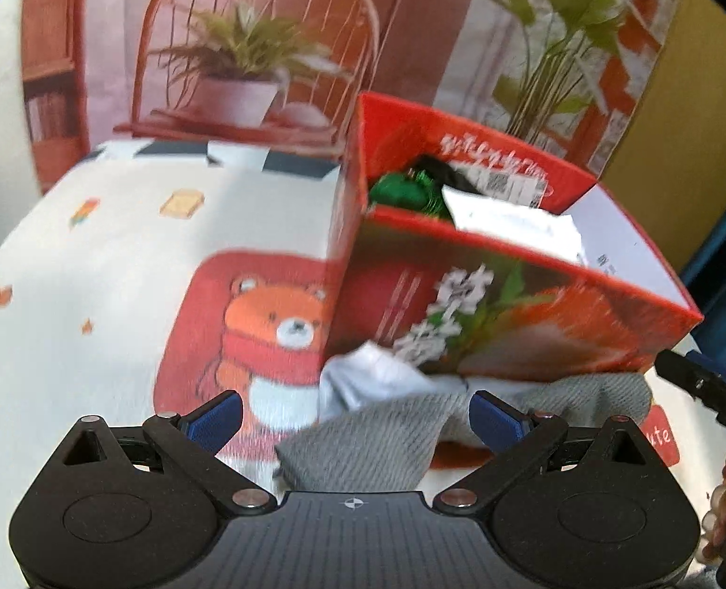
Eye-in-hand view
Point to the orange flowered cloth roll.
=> Orange flowered cloth roll not found
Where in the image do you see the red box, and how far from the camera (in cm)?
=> x=527, y=318, 18.0 cm
